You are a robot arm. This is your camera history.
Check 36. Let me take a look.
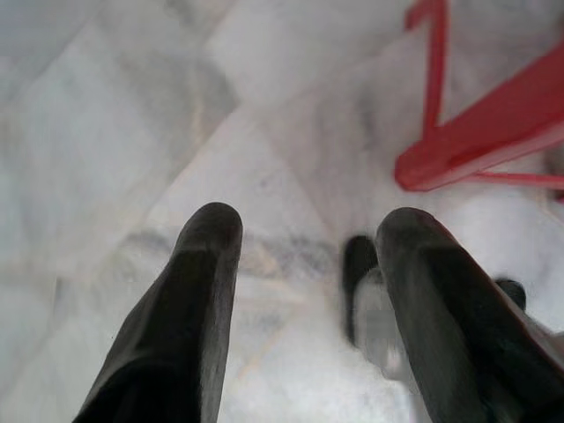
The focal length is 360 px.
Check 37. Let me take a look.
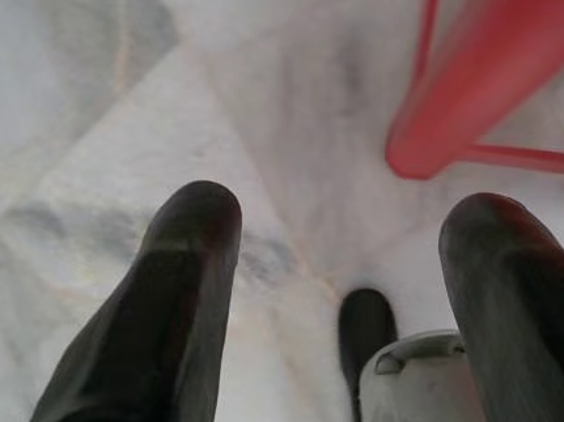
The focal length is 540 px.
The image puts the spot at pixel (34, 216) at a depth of 0.717 meters.
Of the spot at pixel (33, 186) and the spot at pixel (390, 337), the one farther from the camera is the spot at pixel (33, 186).
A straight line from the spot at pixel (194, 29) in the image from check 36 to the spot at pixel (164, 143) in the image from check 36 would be 0.221 meters long.
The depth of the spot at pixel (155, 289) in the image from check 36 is 0.066 meters.
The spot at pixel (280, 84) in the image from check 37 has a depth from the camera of 0.689 meters.
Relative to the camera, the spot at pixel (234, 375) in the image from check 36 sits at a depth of 0.650 meters.
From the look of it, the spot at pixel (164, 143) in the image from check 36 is 0.666 meters from the camera.
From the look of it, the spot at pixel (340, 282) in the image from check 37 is 0.655 meters from the camera.
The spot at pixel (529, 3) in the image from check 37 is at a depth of 0.278 meters.
